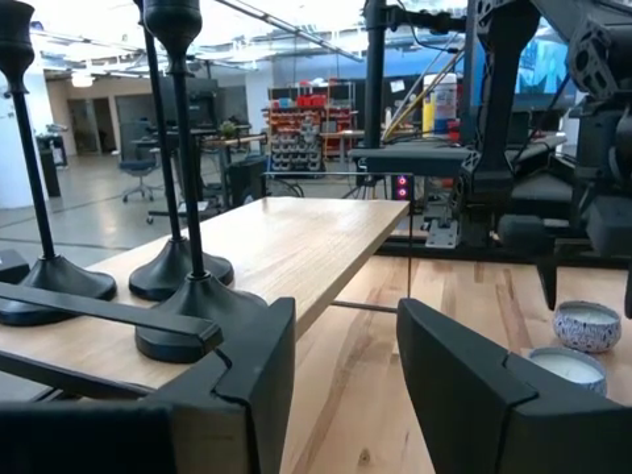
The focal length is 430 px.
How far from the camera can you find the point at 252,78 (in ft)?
13.789

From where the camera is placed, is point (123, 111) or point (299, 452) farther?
point (123, 111)

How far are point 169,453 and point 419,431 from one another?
1.224 feet

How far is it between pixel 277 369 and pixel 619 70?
43.8 centimetres

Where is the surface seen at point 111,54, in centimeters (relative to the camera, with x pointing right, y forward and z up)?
(-203.8, 419.6, 181.6)

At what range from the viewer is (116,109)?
172.68 inches

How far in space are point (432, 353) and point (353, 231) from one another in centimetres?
36.4

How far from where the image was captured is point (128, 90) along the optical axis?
4.374 metres

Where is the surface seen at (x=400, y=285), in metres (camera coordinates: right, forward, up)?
(0.138, 0.695, -0.078)

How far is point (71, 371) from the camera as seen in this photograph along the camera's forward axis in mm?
219

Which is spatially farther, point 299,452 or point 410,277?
point 410,277

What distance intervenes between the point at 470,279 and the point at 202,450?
72.1 cm

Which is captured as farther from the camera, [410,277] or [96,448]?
[410,277]

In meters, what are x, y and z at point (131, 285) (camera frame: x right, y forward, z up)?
(-0.132, 0.300, -0.034)

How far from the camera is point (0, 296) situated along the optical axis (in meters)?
0.245

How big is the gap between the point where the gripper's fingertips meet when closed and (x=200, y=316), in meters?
0.139

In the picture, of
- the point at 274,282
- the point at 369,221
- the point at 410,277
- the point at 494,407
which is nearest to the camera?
the point at 494,407

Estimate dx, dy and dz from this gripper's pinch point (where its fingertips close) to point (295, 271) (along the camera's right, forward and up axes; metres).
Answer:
(-0.025, 0.228, -0.007)

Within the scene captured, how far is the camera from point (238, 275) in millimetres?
336

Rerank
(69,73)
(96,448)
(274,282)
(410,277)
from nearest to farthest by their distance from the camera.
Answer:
(96,448) → (274,282) → (410,277) → (69,73)

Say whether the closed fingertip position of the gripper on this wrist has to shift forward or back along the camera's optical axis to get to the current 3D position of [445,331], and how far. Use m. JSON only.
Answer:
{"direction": "back", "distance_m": 0.025}

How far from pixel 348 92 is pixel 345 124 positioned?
0.367m

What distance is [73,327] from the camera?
262 millimetres

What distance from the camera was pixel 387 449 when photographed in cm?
34.7

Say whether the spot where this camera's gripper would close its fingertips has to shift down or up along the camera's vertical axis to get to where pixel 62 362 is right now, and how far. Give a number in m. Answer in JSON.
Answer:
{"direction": "down", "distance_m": 0.048}

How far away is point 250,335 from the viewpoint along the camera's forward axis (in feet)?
0.266

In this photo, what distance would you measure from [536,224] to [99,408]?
18.22 inches
